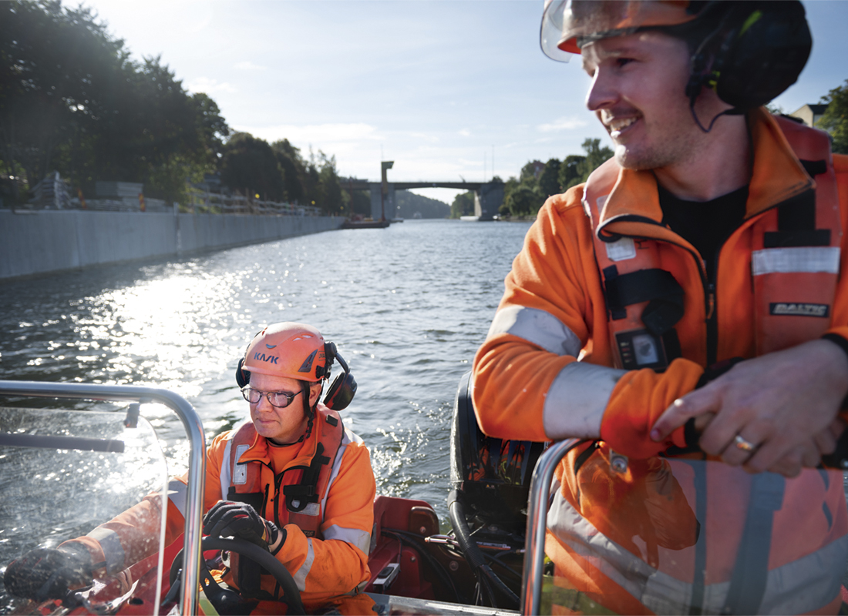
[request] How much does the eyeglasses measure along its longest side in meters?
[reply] About 0.14m.
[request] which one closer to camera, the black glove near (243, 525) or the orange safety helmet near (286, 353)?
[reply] That's the black glove.
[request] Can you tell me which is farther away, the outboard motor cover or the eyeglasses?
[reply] The outboard motor cover is the farther one.
